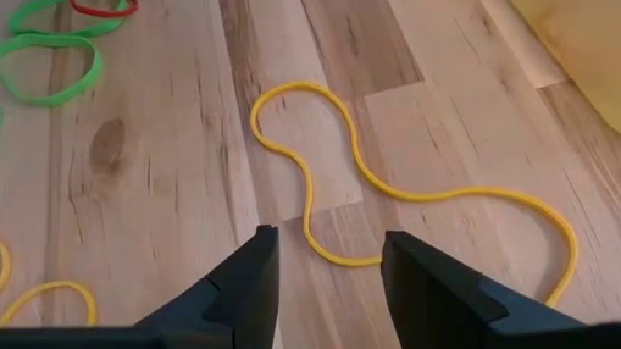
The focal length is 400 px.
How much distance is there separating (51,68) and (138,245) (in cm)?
12.1

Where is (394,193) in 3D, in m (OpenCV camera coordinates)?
(0.034, 0.008, 0.161)

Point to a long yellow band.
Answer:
[437,197]

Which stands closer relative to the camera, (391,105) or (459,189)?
(459,189)

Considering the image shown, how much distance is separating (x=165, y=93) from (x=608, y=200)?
7.80 inches

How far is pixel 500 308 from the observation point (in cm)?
6.3

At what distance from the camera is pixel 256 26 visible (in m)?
0.210

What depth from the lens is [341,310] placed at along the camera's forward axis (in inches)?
5.72

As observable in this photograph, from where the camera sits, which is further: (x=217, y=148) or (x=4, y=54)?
(x=4, y=54)

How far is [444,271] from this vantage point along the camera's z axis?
0.077 m

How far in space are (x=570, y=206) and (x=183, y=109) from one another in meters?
0.172

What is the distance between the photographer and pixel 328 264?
0.153 meters

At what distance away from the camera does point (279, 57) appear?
19.9 cm

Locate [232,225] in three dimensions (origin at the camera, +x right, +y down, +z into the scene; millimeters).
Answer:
(-32, 21, 163)

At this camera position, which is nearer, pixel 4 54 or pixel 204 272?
pixel 204 272

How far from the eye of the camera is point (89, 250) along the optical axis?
16.4cm

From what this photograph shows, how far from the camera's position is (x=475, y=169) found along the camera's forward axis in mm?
164

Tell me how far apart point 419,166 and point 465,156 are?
0.020 metres
